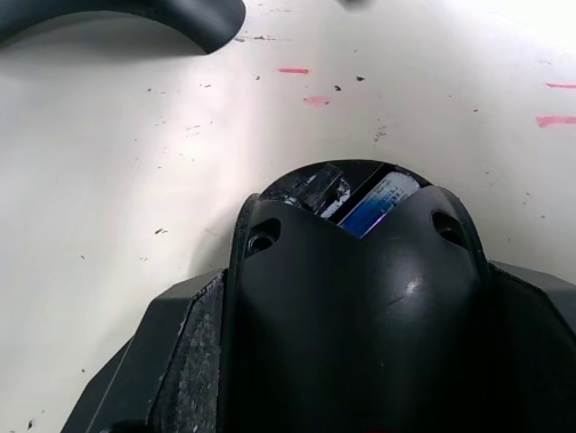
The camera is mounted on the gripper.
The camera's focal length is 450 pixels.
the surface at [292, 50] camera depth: 196 mm
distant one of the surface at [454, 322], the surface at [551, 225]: the surface at [551, 225]
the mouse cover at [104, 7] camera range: 177 mm
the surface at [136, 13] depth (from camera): 177 mm
